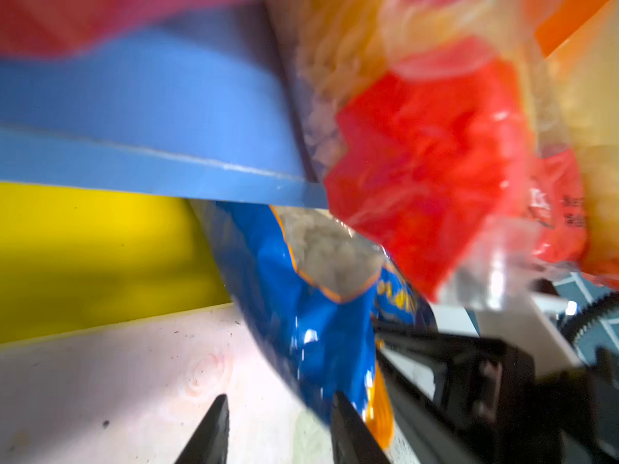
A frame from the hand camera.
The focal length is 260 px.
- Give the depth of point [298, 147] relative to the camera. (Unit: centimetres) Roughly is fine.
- Approx. 7 centimetres.
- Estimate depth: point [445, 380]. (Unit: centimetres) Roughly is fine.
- Approx. 14 centimetres.
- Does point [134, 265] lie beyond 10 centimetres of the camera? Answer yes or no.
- Yes.
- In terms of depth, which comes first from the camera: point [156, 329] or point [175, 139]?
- Point [175, 139].
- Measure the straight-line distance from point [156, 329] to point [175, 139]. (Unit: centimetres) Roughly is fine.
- Approx. 14 centimetres.
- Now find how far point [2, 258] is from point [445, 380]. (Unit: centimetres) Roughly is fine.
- Approx. 23 centimetres.
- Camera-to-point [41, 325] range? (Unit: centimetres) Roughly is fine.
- Approx. 11 centimetres.
